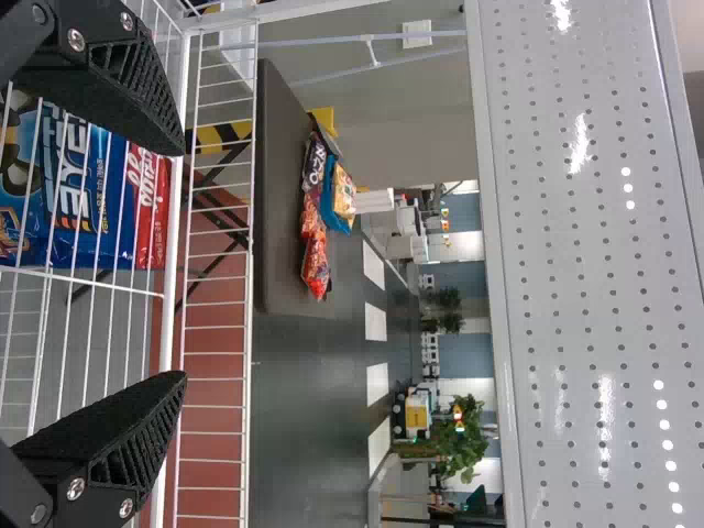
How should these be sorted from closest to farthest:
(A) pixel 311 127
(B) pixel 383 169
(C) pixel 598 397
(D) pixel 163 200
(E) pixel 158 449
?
(E) pixel 158 449 → (C) pixel 598 397 → (D) pixel 163 200 → (A) pixel 311 127 → (B) pixel 383 169

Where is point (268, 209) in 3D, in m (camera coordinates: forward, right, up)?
(1.259, -0.255, 0.151)

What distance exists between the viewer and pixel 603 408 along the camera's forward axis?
36.6cm

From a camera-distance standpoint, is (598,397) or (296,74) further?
(296,74)

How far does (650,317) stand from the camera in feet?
1.231

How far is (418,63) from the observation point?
175.1 centimetres

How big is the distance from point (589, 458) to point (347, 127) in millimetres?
1660

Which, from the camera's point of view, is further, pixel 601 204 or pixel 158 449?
pixel 601 204

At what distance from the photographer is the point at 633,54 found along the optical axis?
1.355 ft

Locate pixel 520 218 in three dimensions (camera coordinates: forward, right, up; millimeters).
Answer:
(416, 158, 42)

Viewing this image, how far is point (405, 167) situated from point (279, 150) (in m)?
0.998

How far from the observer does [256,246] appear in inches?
48.17

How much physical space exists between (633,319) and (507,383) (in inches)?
4.83

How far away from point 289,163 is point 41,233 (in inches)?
42.62

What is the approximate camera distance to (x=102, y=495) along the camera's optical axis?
0.347 ft

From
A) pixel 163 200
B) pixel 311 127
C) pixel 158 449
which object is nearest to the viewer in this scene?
pixel 158 449

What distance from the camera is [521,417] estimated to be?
0.381 metres

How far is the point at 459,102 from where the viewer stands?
171.0 cm

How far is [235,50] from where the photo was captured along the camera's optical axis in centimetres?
169.1

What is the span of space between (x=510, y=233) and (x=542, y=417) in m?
0.169

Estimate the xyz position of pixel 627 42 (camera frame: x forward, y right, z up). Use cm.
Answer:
(41.6, 26.2, 21.3)

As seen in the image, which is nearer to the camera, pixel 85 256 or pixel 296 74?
pixel 85 256

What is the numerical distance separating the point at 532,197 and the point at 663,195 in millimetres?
113
